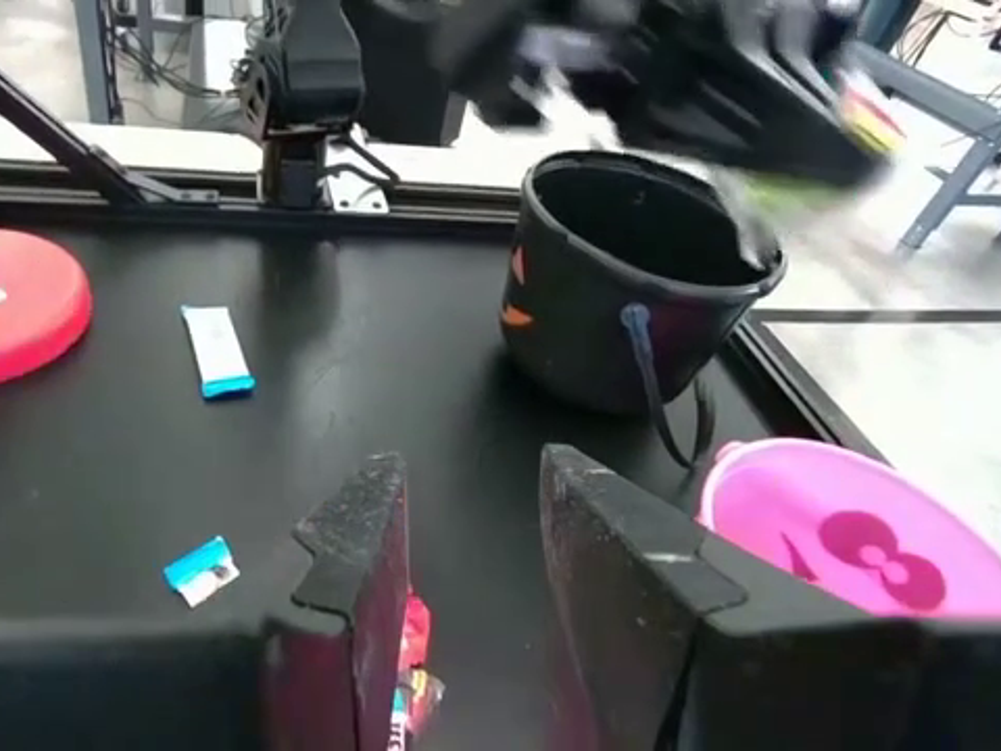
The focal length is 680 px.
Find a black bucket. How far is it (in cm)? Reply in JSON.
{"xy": [630, 293], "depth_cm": 39.3}
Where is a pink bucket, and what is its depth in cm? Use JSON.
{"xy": [808, 503], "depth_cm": 34.8}
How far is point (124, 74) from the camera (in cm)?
262.6
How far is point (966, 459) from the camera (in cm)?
188.1
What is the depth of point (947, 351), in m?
2.293
